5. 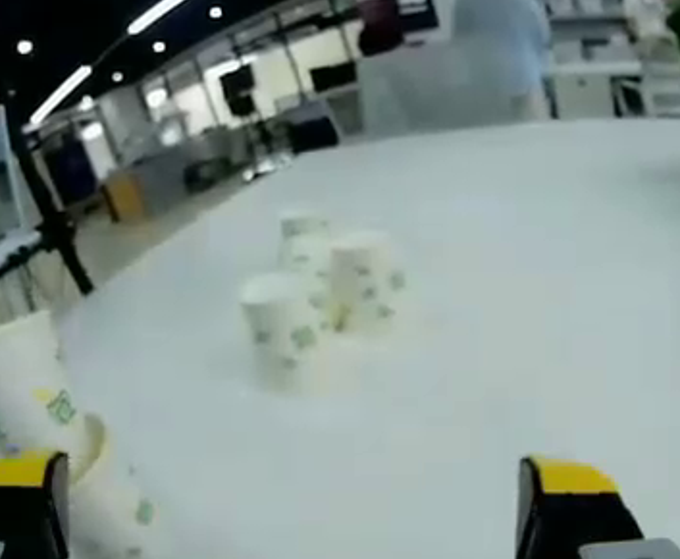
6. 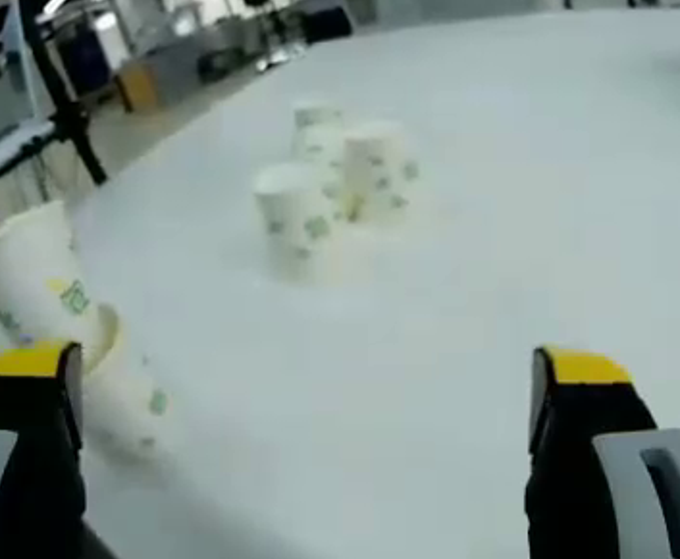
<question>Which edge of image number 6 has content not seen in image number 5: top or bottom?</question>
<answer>bottom</answer>
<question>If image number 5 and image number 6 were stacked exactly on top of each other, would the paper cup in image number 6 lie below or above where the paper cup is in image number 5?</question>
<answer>above</answer>
